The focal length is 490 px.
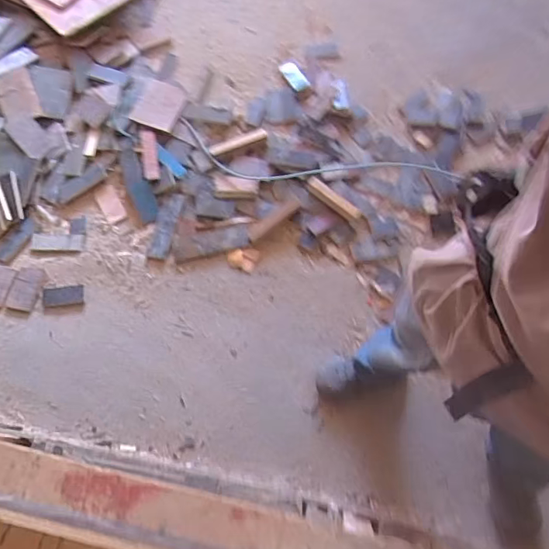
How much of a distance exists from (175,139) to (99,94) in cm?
37.4

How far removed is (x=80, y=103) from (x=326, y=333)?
1329 mm

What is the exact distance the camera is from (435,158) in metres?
1.836

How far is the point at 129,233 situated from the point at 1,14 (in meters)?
1.258

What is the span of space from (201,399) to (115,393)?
278 millimetres

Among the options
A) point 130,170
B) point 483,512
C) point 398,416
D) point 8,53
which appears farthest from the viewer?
point 8,53

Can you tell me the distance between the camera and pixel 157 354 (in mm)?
1561

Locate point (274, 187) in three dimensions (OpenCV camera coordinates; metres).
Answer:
(0.002, -0.307, 1.724)

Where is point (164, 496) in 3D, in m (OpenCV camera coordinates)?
(-0.182, 0.369, 0.801)

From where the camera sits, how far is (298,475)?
4.593 feet

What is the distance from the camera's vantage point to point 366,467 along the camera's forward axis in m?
1.394

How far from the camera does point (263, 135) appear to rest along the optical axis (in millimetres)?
1871

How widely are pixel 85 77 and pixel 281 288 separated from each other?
1176mm

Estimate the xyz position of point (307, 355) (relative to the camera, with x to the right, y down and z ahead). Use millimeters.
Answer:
(105, 259, 1548)

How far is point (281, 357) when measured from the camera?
5.094 ft

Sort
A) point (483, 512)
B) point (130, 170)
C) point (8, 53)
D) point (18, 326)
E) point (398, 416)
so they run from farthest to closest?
point (8, 53) → point (130, 170) → point (18, 326) → point (398, 416) → point (483, 512)

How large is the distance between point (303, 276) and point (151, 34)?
50.77 inches

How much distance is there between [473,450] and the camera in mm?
1379

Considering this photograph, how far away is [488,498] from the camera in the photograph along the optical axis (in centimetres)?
130.9

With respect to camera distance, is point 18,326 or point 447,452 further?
point 18,326

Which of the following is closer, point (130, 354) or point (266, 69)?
point (130, 354)

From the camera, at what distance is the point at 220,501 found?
31.59 inches

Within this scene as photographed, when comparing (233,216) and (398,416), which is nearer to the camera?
(398,416)
